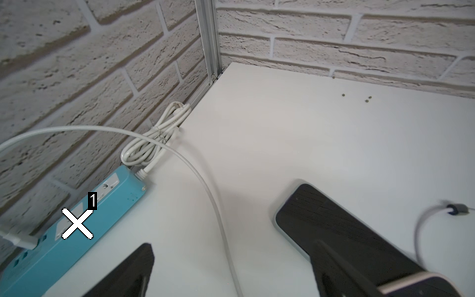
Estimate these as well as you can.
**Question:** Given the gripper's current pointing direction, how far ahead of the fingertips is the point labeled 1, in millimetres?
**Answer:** Still 75mm.

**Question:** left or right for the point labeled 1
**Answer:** My answer: left.

